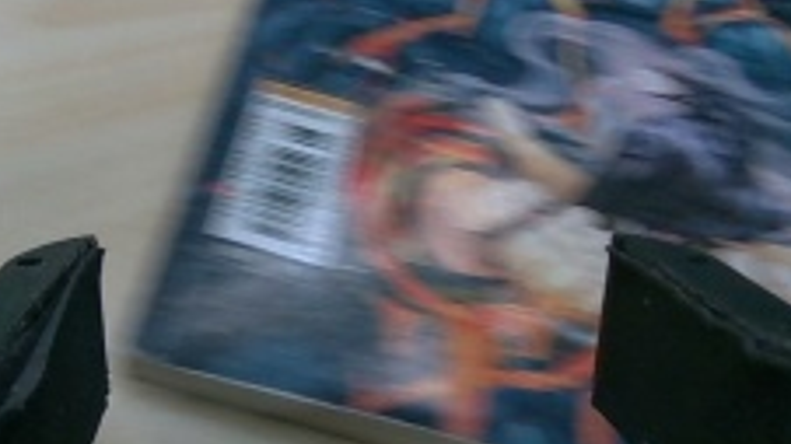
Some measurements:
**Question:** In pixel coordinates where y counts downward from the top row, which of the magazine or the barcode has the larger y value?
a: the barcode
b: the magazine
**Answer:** a: the barcode

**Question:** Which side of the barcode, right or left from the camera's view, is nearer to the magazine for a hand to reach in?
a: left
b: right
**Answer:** b: right

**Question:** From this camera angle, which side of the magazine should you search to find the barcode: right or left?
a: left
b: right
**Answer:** a: left

